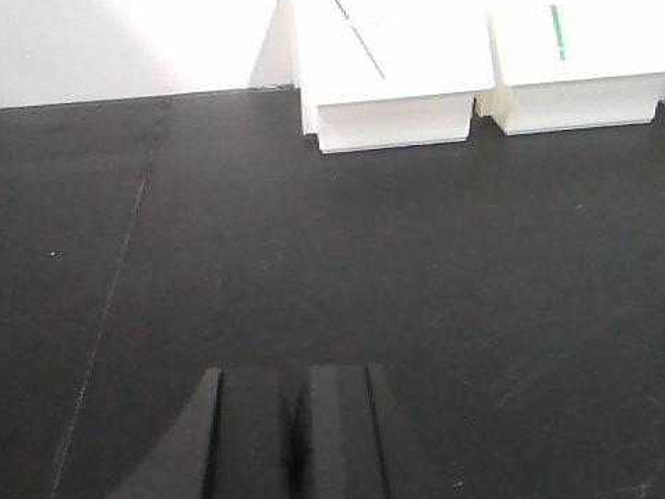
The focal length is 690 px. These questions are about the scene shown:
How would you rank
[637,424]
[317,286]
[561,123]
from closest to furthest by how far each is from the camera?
[637,424] → [317,286] → [561,123]

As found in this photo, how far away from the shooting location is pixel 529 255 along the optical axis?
1.469 feet

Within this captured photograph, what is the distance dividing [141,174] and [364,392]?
0.511 meters

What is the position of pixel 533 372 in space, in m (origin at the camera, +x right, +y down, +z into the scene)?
(0.101, 0.063, 0.357)

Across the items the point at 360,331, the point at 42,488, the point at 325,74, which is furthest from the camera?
the point at 325,74

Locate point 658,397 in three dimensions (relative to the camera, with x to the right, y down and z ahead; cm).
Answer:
(15.5, 7.1, 34.1)

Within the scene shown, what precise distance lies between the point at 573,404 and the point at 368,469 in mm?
278

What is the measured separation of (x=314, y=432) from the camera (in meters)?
0.093

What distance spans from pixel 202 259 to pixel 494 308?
7.51 inches

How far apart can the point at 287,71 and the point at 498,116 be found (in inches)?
9.96

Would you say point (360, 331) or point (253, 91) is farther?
point (253, 91)

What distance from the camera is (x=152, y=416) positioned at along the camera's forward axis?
340 millimetres

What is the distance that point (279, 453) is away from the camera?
91 millimetres

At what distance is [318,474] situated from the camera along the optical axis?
8.5cm

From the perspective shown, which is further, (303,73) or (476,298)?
(303,73)

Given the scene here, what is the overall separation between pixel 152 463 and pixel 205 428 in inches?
0.40

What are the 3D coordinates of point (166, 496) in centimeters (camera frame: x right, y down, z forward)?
(-1.9, 2.8, 7.9)

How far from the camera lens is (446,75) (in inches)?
22.18

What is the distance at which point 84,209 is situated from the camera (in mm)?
526

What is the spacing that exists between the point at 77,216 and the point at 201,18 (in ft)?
1.021

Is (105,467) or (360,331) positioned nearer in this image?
(105,467)

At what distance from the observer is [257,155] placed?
60.3cm

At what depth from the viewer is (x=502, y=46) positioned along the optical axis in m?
0.573
